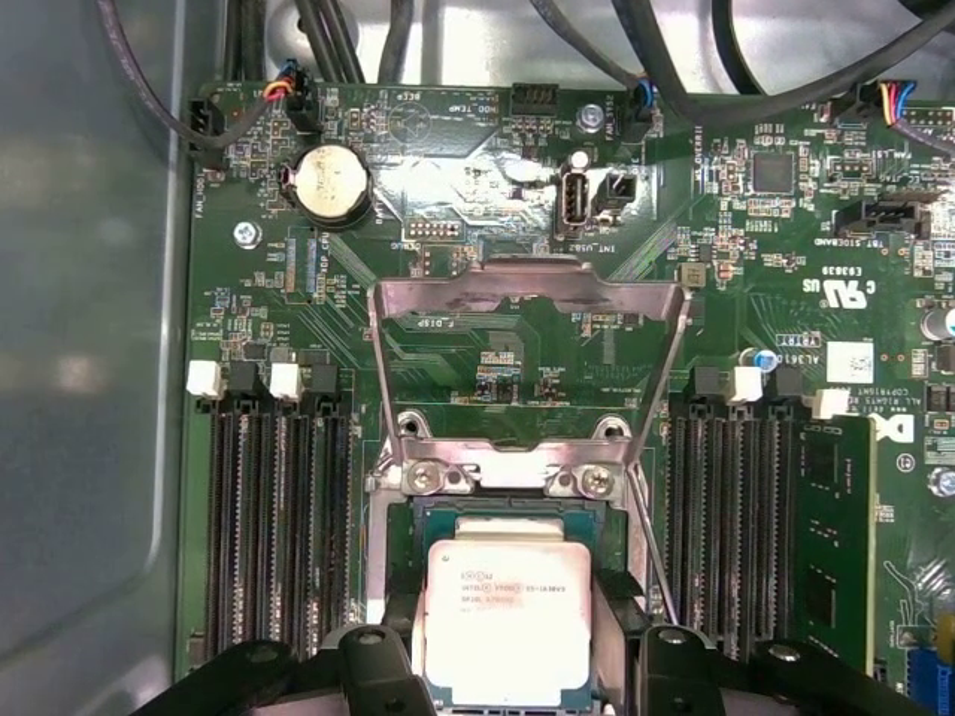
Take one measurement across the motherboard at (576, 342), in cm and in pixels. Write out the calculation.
True size: about 13.7 cm
Opposite edges: (564, 593), (590, 91)
Size in the image = sqrt((590 - 564)^2 + (593 - 91)^2) = 503 px
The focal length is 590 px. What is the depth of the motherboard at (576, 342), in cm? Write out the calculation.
Depth = focal length * true size / size in the image = 590 * 13.7 / 503 = 16.1 cm
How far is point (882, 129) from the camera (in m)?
0.166
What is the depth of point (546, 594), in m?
0.151
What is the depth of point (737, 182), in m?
0.166
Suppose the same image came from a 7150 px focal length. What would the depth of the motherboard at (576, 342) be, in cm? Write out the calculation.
Depth = focal length * true size / size in the image = 7150 * 13.7 / 503 = 194.7 cm
